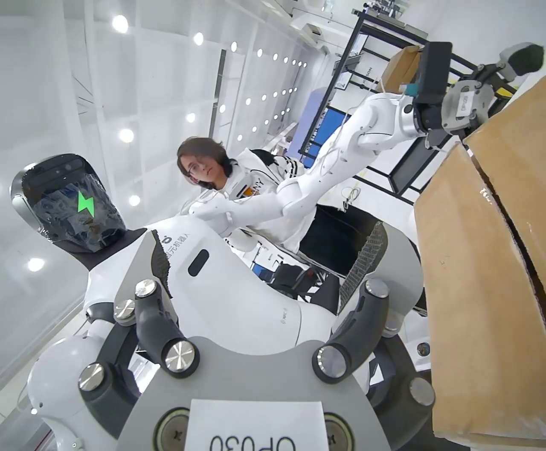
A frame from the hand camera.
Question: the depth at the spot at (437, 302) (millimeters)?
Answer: 210

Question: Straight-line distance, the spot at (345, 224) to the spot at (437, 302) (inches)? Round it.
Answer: 28

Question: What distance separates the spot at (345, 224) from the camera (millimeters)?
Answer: 887

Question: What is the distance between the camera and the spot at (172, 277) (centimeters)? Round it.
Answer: 37

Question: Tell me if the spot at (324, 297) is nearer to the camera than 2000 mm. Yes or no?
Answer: yes

